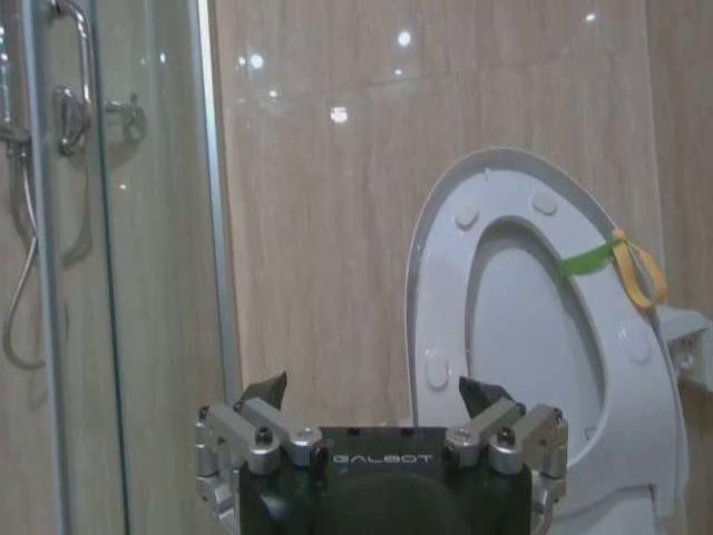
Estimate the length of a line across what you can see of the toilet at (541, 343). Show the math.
Physical span ≈ 35.7 cm
Endpoints: (407, 354), (658, 334)
Span in pixels = √((658 - 407)² + (354 - 334)²) = 252 px
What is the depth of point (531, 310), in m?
0.594
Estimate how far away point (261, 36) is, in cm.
88.2
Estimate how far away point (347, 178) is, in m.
0.864
